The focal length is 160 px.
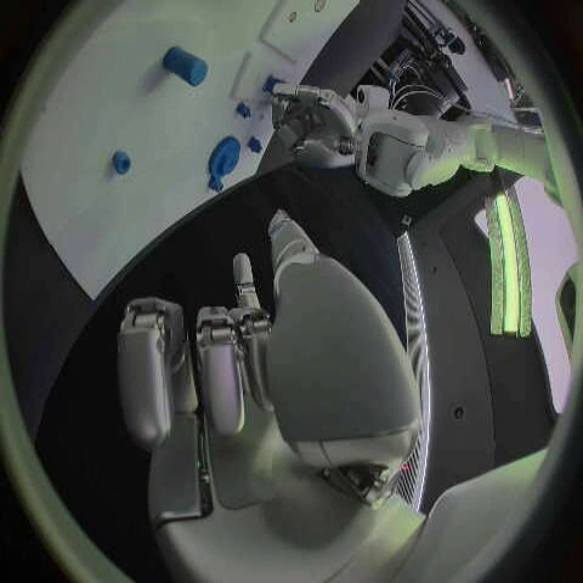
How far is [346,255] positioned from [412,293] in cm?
109.3

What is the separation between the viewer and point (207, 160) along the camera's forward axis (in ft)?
0.65

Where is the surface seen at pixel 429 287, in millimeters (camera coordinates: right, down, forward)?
(1586, -47, 1419)

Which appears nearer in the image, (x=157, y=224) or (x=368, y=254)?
(x=157, y=224)

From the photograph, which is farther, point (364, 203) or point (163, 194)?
point (364, 203)

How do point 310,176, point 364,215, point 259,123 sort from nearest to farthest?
1. point 259,123
2. point 310,176
3. point 364,215

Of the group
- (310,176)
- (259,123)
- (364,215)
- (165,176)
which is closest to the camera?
(165,176)

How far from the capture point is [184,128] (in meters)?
0.12

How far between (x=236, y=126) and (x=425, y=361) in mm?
1780

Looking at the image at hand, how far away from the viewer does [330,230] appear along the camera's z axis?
1186mm

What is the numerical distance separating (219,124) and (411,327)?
76.03 inches

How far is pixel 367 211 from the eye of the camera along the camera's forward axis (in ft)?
5.84

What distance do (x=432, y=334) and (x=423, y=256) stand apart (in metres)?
0.90

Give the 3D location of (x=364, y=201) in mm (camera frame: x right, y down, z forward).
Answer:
(1013, -946, 1860)

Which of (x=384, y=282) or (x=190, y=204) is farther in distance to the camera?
(x=384, y=282)

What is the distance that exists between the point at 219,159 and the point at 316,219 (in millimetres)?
1001

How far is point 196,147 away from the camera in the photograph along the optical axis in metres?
0.16

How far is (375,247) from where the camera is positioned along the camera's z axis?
158.6 cm

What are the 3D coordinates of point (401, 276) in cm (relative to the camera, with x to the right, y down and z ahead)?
(148.2, -16.7, 181.6)

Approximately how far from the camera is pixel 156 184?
0.14 m

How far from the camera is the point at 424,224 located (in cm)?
181.3

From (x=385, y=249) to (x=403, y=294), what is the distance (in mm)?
491

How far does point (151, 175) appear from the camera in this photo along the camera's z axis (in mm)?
128
